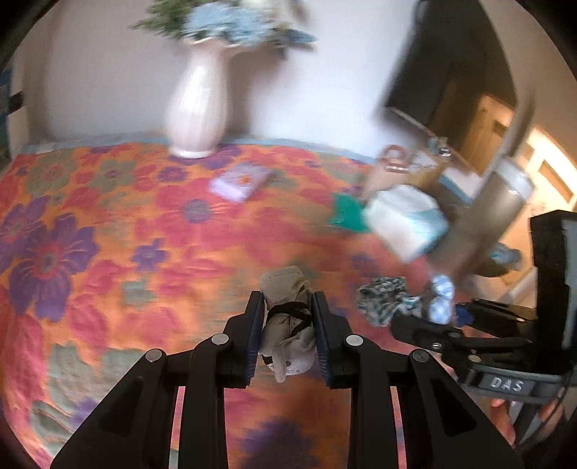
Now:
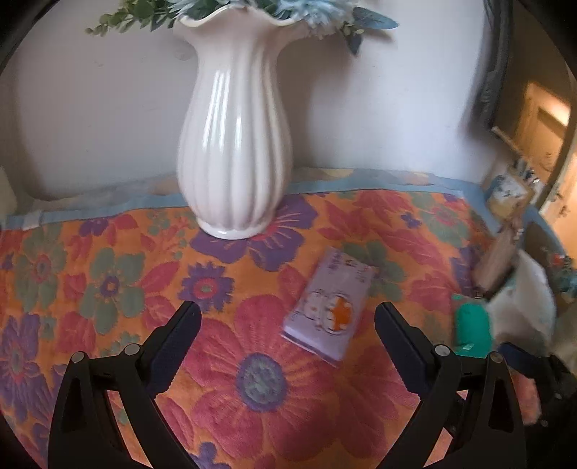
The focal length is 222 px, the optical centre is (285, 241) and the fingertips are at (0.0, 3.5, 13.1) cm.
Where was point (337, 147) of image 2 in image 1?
[267, 122]
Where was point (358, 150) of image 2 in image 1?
[283, 126]
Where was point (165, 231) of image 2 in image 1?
[150, 152]
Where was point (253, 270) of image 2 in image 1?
[201, 169]
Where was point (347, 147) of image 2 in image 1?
[274, 123]
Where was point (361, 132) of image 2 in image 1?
[285, 113]
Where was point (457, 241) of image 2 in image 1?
[352, 181]
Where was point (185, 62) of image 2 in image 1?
[177, 57]
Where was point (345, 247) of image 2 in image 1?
[258, 166]
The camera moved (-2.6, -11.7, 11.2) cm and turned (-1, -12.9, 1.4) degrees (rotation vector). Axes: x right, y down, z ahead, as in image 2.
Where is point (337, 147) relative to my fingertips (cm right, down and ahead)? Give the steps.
Match in image 1: (267, 122)
Lens distortion: too large to triangulate
Depth ≈ 29.1 cm
Right of the camera ≈ 7.4 cm
Down from the camera ≈ -13.5 cm
From the fingertips = (right, down, depth) - fingertips = (7.4, -13.5, 29.1) - (0.0, 3.5, 13.1) = (7.4, -17.0, 16.0) cm
Between the fingers? no
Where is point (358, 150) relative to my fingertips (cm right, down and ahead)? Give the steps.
Match in image 1: (283, 126)
Lens distortion: too large to triangulate
Depth ≈ 30.2 cm
Right of the camera ≈ 11.0 cm
Down from the camera ≈ -13.7 cm
From the fingertips = (right, down, depth) - fingertips = (11.0, -13.7, 30.2) - (0.0, 3.5, 13.1) = (11.0, -17.2, 17.1) cm
Between the fingers? no
